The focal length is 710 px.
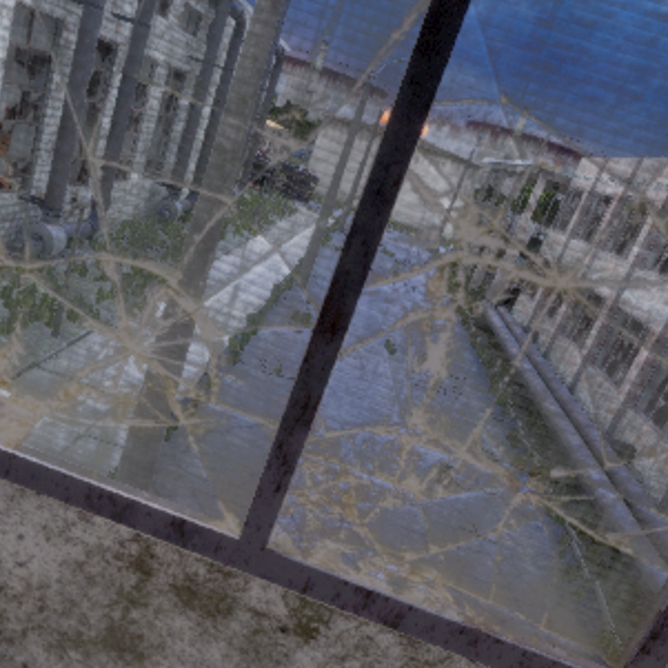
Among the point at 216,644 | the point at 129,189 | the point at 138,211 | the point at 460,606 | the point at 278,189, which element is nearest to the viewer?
the point at 216,644

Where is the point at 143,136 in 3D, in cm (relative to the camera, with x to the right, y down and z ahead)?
(-839, -848, 3074)

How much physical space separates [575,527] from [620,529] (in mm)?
1793

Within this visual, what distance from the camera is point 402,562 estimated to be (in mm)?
12374

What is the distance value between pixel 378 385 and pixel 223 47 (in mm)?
24850

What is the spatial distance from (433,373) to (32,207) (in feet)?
47.7

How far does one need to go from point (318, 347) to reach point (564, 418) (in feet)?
66.2

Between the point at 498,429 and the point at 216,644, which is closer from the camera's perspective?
the point at 216,644

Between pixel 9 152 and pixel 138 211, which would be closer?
pixel 9 152

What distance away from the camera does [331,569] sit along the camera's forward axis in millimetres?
1283

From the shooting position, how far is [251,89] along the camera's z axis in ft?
26.6

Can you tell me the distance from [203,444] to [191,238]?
6419 millimetres

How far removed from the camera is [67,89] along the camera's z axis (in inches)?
815

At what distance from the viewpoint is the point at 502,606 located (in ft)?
40.0

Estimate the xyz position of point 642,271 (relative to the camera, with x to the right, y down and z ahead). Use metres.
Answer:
(9.75, -1.89, 24.35)

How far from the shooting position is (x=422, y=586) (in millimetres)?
11861

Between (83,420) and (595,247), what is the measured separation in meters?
22.6

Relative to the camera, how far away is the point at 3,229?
829 inches

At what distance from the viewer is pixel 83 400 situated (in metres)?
13.8

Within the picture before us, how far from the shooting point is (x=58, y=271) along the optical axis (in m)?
21.3

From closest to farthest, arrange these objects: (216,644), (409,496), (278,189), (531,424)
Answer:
(216,644), (409,496), (531,424), (278,189)

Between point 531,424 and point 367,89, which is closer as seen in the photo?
point 531,424

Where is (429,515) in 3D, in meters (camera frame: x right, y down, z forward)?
(1.88, 3.73, 14.49)
